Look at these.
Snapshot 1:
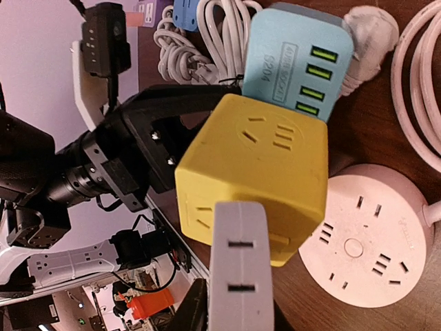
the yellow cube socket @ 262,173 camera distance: 93 mm
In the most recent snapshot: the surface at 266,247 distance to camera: 71 mm
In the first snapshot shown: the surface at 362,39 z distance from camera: 95 mm
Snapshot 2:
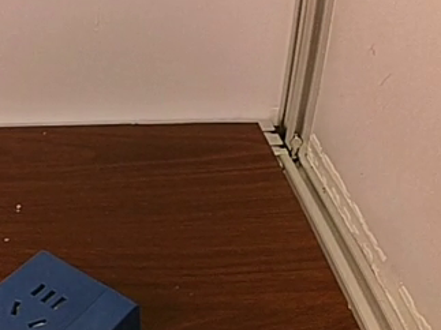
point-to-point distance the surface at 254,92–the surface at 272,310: 272 mm
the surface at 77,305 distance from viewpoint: 186 mm
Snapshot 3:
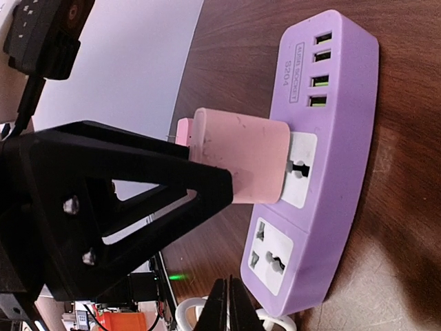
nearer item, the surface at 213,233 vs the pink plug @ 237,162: The pink plug @ 237,162
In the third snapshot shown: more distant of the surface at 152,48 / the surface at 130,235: The surface at 152,48
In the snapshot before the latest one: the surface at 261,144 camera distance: 437 mm
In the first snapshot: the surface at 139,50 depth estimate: 478 mm
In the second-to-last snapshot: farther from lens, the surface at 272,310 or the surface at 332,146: The surface at 332,146
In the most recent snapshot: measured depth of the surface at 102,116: 422 mm
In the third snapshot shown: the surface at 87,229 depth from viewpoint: 75 mm
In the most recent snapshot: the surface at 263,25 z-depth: 192 mm
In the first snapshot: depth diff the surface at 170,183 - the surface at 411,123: 54 mm
